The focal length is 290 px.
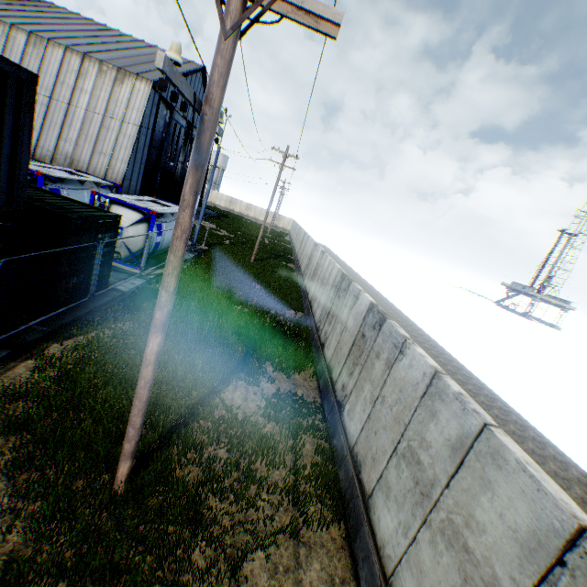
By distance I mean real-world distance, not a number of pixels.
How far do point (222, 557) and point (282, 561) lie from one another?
1.01 metres

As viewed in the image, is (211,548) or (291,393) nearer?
(211,548)

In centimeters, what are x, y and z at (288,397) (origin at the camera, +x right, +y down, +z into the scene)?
(-15, 319, 898)

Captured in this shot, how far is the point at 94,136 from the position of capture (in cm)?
2517

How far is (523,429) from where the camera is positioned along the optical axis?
42.7 feet

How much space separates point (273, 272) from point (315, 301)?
8.82 meters

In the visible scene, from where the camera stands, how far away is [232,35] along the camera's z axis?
3209 millimetres

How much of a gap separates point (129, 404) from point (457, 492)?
6.12 metres

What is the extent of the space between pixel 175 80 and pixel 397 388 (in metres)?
5.70

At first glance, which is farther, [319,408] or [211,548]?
[319,408]

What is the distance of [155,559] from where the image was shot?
4246mm

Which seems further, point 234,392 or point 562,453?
point 562,453

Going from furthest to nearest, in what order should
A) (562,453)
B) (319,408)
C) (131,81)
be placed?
(131,81), (562,453), (319,408)

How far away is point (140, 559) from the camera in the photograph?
4203 millimetres

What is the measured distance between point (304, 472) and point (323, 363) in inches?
176

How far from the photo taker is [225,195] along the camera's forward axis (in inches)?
2778

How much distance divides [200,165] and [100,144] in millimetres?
28957

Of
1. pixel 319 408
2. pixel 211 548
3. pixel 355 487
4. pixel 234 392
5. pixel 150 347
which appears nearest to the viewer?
pixel 150 347

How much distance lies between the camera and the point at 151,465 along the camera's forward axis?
17.8ft

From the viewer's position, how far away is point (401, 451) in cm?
495

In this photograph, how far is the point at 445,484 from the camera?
3.88 metres

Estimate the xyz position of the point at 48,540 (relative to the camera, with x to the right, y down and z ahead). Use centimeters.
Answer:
(-339, 341, 405)

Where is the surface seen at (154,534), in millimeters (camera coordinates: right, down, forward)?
(-2088, 3618, 4410)
